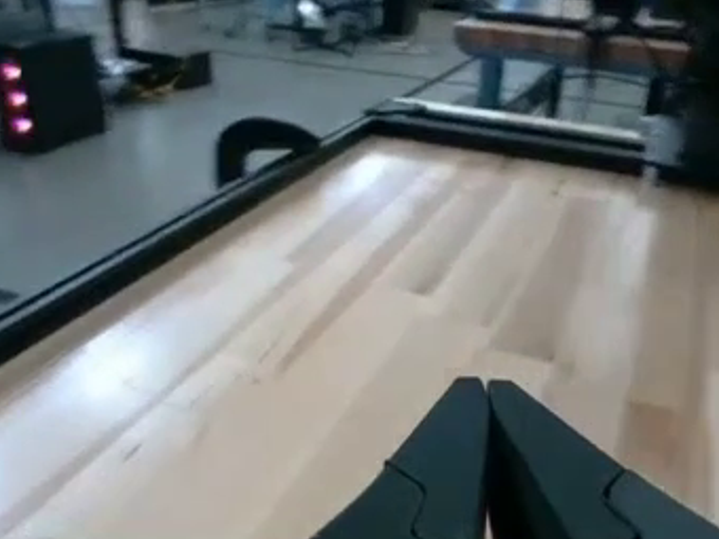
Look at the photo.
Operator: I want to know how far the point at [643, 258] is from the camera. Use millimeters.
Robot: 510
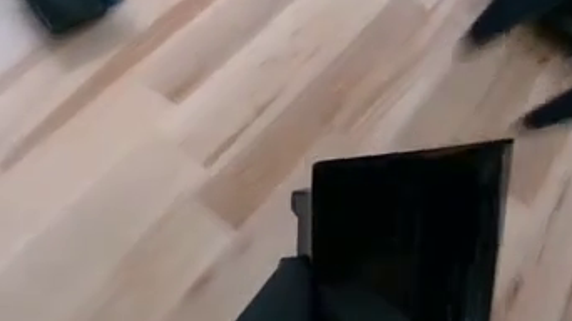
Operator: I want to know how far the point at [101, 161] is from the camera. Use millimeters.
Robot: 353
